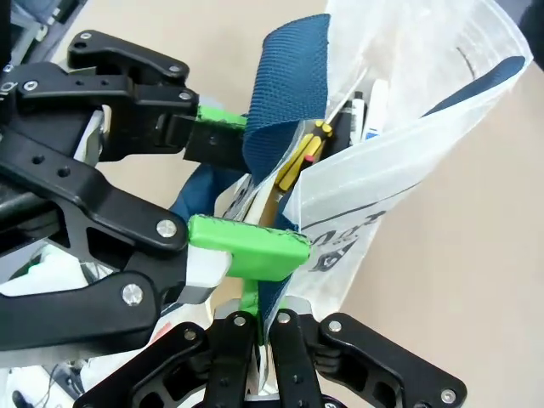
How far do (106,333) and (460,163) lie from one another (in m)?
0.389

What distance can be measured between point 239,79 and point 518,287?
18.85 inches

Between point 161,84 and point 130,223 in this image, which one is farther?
point 161,84

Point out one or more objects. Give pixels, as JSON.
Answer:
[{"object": "dark blue strap", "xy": [289, 93]}]

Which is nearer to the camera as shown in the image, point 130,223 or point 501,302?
point 130,223

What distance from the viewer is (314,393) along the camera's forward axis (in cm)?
7.1

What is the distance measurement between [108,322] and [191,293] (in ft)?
0.088

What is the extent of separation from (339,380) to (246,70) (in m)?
0.365

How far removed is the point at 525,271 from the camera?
12.52 inches

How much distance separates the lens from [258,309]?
0.113 meters

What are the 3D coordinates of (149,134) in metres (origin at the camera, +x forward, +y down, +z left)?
(0.114, -0.030, 0.050)

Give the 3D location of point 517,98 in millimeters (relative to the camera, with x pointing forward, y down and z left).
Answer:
(303, -152, -334)

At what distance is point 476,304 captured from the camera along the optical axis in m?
0.335

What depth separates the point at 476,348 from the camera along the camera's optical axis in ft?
1.108

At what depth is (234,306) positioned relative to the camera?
118mm

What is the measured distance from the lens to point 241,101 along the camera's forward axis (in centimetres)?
37.0

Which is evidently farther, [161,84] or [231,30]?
[231,30]

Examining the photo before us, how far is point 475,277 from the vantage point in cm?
33.4
